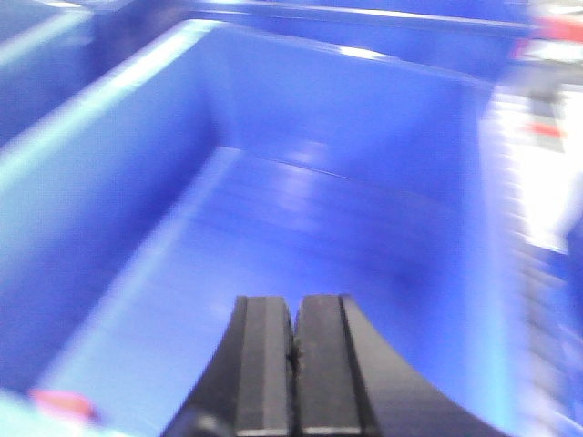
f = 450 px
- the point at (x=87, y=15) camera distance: 554 millimetres
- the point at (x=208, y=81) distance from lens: 580 millimetres
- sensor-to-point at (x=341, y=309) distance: 112 millimetres
